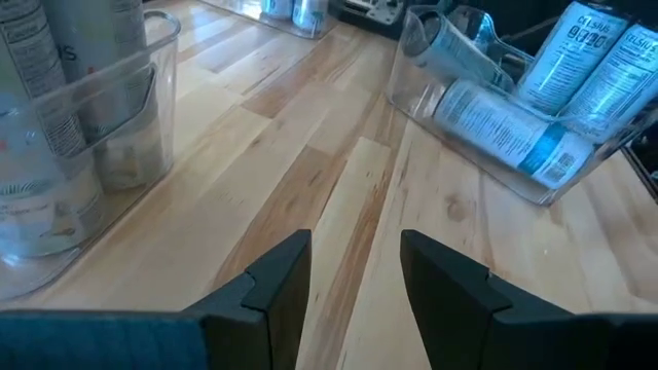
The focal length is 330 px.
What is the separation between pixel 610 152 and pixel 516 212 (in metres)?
0.102

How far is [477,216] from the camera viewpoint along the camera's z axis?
0.306m

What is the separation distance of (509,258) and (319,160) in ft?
0.603

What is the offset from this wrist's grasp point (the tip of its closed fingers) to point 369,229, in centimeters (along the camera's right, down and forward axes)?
(2.0, 1.4, 15.4)

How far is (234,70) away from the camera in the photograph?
0.394 m

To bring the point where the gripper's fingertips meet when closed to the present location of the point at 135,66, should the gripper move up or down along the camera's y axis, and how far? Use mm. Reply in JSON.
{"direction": "up", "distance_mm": 81}

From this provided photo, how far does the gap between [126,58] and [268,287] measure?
0.152 m

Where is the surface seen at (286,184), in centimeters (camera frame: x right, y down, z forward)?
(-3.7, -0.3, 27.7)

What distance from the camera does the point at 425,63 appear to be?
36.8 cm

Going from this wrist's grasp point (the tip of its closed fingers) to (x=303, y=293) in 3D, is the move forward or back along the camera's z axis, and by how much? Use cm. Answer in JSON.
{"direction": "back", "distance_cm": 2.1}

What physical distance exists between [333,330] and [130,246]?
0.136 meters

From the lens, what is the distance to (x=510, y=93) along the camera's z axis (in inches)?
14.89

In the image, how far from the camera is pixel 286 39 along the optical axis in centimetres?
49.7

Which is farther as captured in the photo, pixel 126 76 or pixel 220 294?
pixel 126 76

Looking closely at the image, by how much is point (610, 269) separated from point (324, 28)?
486mm

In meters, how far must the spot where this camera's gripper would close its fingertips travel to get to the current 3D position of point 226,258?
0.134

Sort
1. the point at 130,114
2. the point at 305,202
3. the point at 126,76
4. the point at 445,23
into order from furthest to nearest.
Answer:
the point at 445,23 > the point at 305,202 > the point at 130,114 > the point at 126,76

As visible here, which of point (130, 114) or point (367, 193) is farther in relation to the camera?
point (367, 193)

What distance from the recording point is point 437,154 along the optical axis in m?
0.365

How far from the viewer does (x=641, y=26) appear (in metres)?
0.296

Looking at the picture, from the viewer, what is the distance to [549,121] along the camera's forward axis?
12.61 inches

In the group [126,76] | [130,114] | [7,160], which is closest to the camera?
[7,160]

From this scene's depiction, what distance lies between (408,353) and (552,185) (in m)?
0.239

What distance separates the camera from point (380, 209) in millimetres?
283

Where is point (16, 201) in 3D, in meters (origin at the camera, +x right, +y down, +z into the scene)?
(-0.144, 0.006, 0.151)

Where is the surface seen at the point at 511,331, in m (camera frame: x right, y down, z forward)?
(0.029, 0.023, 0.053)
